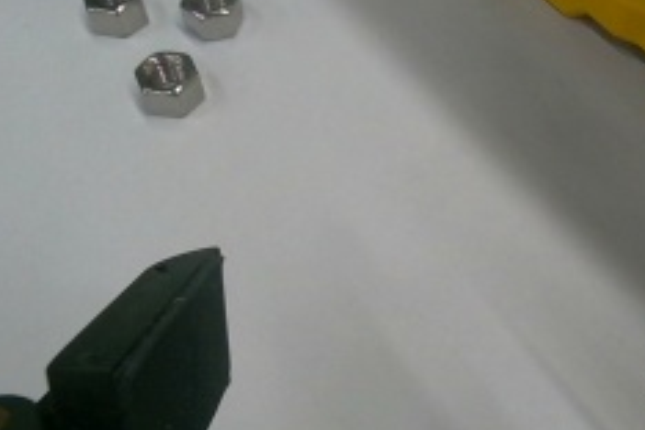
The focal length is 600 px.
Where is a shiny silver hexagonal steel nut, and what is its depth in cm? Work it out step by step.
Pixel: (169, 78)
Endpoints: (164, 54), (177, 116)
Span in pixels = √((177 - 164)² + (116 - 54)²) = 63 px
Physical span ≈ 2.3 cm
Depth = focal length · physical span / span in pixels = 600 · 2.3 / 63 = 21.9 cm
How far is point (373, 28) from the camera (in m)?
0.241
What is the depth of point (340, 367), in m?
0.173
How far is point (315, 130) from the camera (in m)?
0.214
